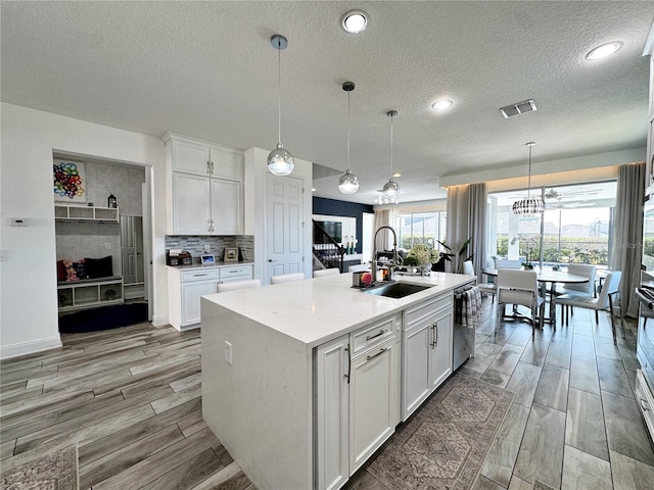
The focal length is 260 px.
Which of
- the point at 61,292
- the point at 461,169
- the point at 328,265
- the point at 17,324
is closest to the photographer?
the point at 17,324

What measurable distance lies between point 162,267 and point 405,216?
9.28 m

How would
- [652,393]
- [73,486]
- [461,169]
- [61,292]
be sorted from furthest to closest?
[461,169]
[61,292]
[652,393]
[73,486]

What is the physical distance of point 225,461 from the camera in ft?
5.16

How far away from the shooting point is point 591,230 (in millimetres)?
5590

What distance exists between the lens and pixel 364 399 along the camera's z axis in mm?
1411

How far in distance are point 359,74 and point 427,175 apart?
4.44 metres

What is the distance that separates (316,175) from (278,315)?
4.94 meters

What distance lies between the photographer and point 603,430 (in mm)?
1813

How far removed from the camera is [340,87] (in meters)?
2.45

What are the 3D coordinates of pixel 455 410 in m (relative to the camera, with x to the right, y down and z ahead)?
(1.00, 1.29, 2.03)

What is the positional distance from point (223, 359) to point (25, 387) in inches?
86.7

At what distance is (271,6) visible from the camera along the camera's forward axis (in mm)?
1598

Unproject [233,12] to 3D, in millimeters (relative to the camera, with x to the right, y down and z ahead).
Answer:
(-591, -1469, 1649)

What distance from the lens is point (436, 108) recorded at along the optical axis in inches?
113

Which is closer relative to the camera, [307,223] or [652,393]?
[652,393]

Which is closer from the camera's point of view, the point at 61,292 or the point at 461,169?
the point at 61,292

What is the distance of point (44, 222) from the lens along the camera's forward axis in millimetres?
3057

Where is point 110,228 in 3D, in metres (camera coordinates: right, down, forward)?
(-4.36, -0.34, 5.27)

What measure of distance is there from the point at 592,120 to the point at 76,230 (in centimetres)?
824

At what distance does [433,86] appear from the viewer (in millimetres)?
2438

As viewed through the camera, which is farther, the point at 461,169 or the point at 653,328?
the point at 461,169

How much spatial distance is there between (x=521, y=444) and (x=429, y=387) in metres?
0.61
